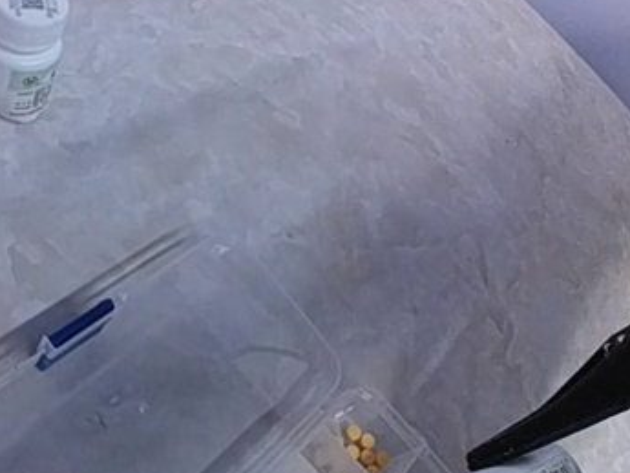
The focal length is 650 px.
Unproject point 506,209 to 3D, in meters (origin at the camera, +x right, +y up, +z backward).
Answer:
(0.106, 0.016, -0.348)

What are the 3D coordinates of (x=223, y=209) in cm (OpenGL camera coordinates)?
(-3.5, 1.1, -24.8)

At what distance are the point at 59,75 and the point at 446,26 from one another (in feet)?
0.958

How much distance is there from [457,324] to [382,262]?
4.4 centimetres

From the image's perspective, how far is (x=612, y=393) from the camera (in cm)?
17.2

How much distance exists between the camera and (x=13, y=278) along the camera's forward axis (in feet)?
0.621

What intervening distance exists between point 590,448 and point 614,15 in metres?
0.491

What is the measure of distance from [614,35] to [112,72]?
55.2 cm

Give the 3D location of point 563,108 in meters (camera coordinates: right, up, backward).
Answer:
(0.193, 0.099, -0.470)

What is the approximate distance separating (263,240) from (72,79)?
103mm

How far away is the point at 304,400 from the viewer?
0.718 ft

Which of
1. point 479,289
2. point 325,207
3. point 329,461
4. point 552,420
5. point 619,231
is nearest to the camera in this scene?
point 552,420

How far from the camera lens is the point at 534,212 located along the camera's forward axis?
0.361m

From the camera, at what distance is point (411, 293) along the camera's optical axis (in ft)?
0.899

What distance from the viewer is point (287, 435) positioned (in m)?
0.208

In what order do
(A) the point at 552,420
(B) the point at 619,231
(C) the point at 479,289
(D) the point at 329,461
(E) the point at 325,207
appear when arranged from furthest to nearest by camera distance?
(B) the point at 619,231 > (C) the point at 479,289 > (E) the point at 325,207 > (D) the point at 329,461 > (A) the point at 552,420

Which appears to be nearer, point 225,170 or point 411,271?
point 225,170

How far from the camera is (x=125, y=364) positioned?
0.633 feet

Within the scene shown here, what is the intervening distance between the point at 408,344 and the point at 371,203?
0.226ft

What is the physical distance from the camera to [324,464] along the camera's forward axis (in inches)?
8.23

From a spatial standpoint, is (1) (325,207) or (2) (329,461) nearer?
(2) (329,461)

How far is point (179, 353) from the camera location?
0.205 meters

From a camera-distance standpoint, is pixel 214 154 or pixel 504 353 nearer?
pixel 214 154
